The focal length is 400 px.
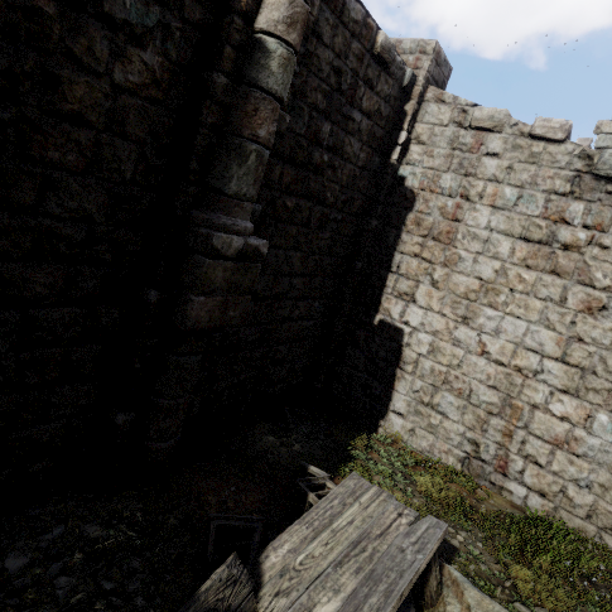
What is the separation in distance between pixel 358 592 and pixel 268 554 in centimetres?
109

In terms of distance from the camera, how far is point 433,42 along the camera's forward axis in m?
8.08

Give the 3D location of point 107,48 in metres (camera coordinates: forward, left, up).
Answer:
(3.85, 1.92, 2.51)

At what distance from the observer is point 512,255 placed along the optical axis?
7474 mm

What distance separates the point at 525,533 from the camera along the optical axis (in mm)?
6253

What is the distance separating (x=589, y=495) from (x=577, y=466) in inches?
18.8

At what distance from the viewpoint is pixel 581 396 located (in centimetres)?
691

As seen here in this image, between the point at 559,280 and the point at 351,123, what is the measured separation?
4788 mm

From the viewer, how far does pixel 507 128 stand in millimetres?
7516

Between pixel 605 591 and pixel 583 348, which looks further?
pixel 583 348

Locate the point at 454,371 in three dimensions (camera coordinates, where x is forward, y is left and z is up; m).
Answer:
(8.10, -3.01, -1.29)

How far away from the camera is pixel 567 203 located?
22.9 ft

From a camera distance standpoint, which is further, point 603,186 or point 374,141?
point 374,141

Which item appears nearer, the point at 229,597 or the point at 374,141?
the point at 229,597

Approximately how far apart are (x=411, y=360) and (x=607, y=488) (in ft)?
12.7

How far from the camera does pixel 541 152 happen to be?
7.19m

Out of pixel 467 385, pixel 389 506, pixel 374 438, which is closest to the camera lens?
pixel 389 506

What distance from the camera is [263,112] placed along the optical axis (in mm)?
4847

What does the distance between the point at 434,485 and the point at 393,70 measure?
786 centimetres

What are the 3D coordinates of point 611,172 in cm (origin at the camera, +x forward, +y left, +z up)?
(652, -526, 231)

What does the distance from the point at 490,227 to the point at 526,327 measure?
203 cm

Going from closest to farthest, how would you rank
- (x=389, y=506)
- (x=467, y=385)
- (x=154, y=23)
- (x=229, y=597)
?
(x=229, y=597), (x=154, y=23), (x=389, y=506), (x=467, y=385)

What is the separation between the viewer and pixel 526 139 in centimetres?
733
